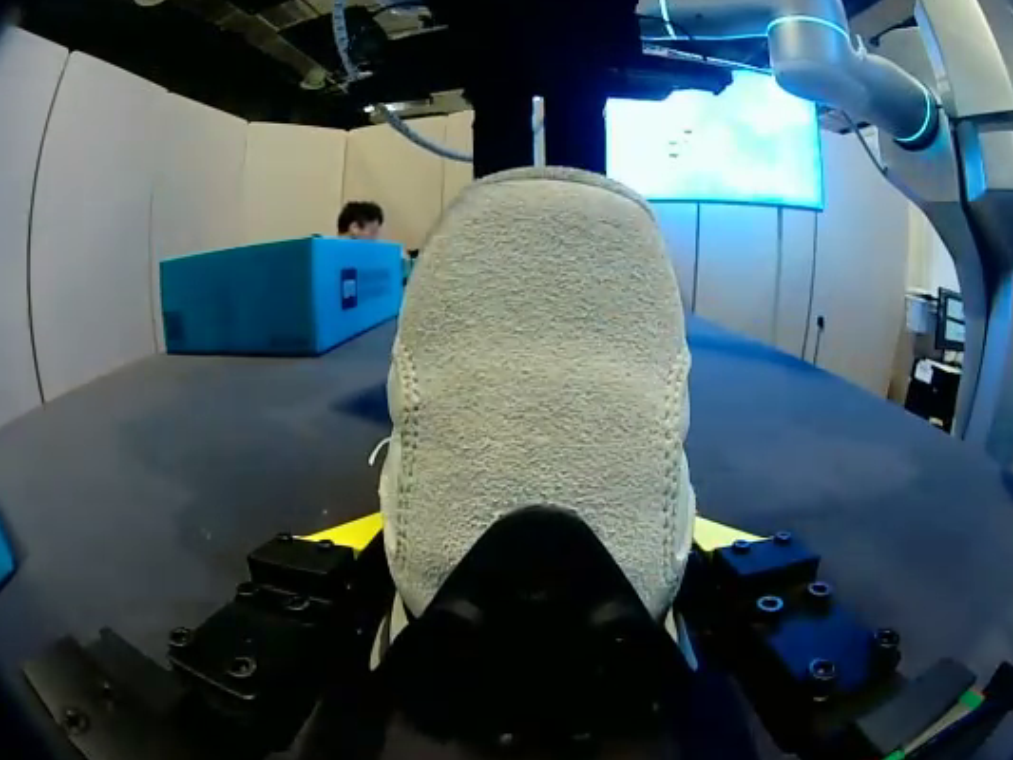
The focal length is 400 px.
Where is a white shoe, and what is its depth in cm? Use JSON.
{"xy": [536, 380], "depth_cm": 8.9}
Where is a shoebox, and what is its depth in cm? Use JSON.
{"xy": [293, 297], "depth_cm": 40.7}
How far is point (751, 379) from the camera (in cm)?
39.1
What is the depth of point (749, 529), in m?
0.154
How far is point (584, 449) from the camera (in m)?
0.085
